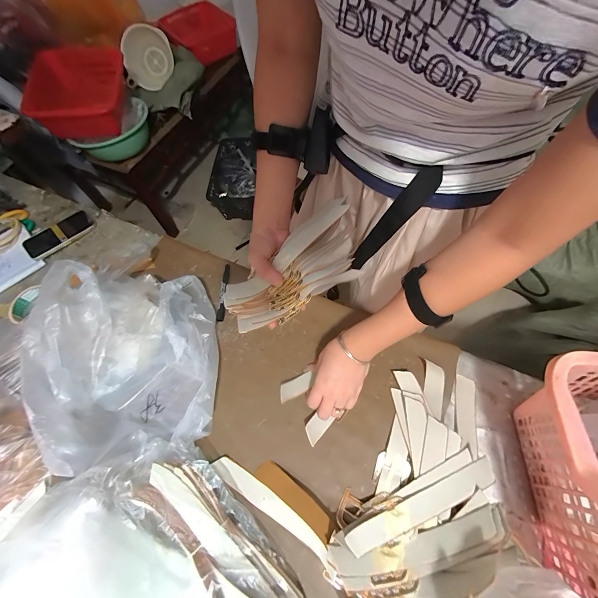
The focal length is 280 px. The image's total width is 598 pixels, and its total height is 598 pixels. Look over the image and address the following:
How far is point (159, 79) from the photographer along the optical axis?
4.489ft

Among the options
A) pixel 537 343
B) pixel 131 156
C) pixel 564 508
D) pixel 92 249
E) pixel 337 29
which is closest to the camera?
pixel 337 29

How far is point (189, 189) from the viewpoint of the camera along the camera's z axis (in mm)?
1782

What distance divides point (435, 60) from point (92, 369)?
61.0 centimetres

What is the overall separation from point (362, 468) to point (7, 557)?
0.448m

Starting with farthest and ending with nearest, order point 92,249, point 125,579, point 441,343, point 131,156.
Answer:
point 131,156, point 92,249, point 441,343, point 125,579

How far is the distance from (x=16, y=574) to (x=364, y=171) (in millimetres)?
651

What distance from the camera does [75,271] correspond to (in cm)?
49.9

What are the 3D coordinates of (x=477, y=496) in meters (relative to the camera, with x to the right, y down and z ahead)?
(0.235, 0.260, 0.375)

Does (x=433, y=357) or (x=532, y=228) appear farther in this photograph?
(x=433, y=357)

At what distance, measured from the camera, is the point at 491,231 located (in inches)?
10.97

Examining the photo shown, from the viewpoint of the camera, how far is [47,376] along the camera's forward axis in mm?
435

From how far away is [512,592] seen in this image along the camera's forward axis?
281mm

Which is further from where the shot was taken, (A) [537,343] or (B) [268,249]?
(A) [537,343]

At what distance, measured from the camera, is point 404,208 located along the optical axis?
1.235 ft

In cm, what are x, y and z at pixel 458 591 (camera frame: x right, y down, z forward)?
(18.3, 33.6, 32.7)

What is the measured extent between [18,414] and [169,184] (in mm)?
1679

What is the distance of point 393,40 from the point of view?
0.218 metres

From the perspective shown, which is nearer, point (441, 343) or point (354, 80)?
point (354, 80)

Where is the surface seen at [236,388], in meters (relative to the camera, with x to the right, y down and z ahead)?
(-0.111, 0.160, 0.509)

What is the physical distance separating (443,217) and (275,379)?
37.5cm

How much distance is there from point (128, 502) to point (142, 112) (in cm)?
128.7

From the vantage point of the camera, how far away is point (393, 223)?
1.330 ft
